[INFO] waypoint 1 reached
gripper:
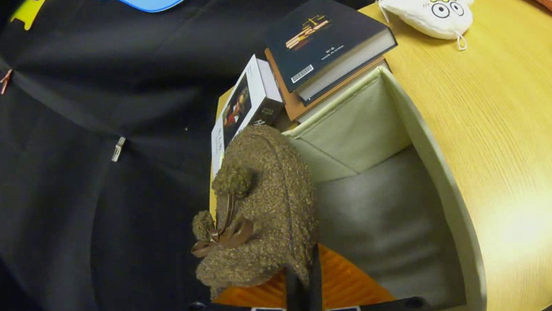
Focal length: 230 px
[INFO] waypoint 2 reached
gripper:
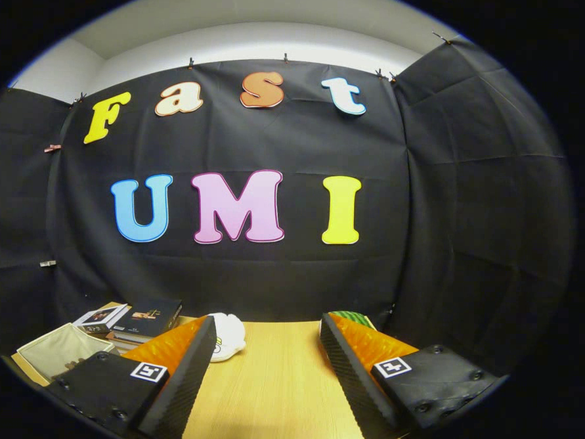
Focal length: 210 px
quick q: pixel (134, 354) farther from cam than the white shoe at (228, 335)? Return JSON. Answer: {"result": false}
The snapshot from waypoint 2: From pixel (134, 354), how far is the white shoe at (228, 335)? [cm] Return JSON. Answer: {"result_cm": 52}
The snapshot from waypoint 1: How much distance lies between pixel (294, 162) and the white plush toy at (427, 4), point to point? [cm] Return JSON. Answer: {"result_cm": 37}
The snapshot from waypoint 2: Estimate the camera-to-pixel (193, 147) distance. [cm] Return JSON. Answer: {"result_cm": 81}
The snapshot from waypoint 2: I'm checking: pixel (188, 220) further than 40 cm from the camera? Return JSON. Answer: {"result": true}
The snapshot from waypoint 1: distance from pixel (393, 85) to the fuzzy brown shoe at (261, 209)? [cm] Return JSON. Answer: {"result_cm": 14}
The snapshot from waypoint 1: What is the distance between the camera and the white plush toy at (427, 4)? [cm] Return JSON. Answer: {"result_cm": 23}
